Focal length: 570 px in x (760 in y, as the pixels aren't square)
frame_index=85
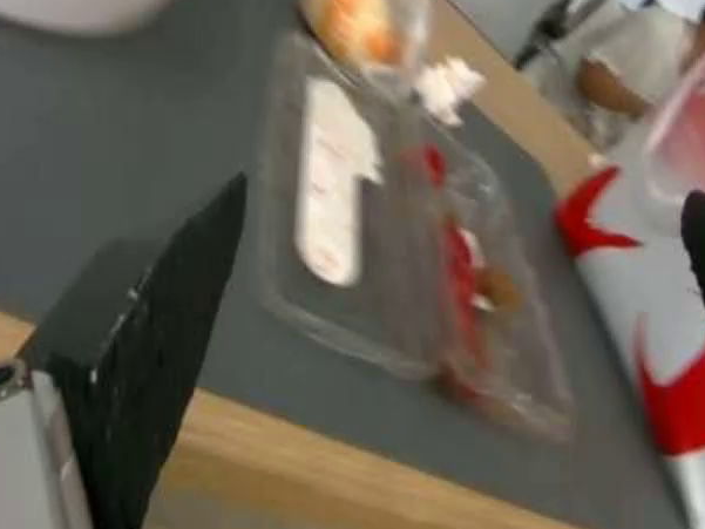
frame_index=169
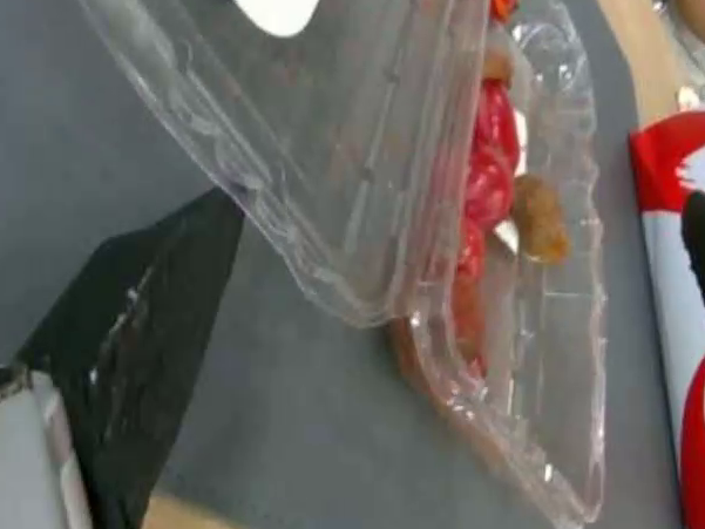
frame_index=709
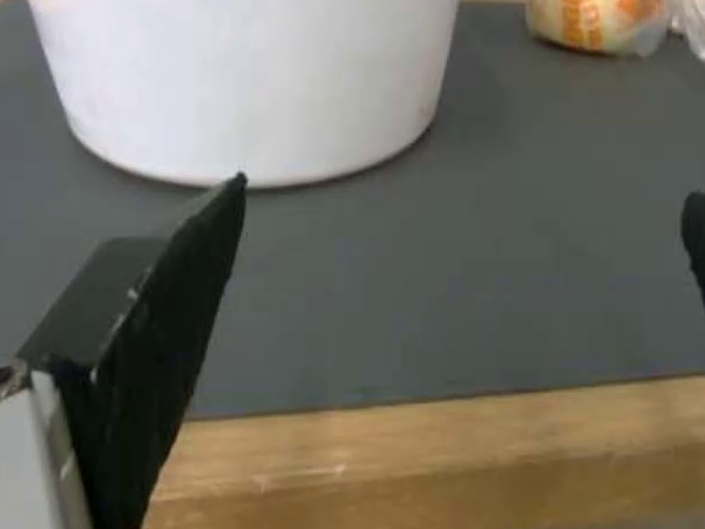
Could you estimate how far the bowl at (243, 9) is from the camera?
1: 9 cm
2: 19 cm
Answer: 2
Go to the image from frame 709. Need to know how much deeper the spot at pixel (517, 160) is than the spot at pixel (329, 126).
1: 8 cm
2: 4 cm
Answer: 2
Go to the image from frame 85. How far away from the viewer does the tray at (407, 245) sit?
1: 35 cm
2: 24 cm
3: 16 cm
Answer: 1
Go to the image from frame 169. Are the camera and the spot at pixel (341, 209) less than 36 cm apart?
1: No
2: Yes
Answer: 2
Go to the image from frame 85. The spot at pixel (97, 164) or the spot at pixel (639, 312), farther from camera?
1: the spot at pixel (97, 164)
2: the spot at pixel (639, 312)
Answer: 2
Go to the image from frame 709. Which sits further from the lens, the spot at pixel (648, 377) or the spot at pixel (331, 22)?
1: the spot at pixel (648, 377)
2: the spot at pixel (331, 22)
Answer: 2
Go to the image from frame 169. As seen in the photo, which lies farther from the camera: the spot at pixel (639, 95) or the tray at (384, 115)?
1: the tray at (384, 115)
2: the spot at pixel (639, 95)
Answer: 2
